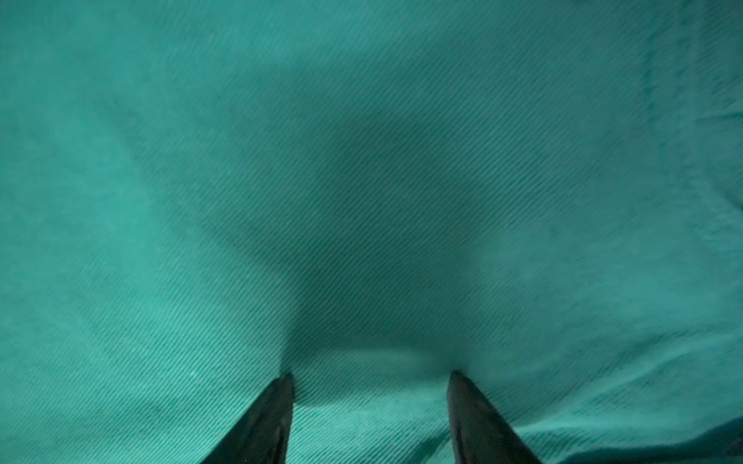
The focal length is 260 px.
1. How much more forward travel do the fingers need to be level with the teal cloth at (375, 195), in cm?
Roughly 1.8 cm ahead of the tips.
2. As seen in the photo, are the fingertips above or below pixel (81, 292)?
The fingertips appear below pixel (81, 292) in the photo.
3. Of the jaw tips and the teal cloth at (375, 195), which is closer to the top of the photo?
The teal cloth at (375, 195) is closer to the top edge than the jaw tips.
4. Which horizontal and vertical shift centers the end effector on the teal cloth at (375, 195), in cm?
Just 0.2 cm to the right and 6.1 cm up.
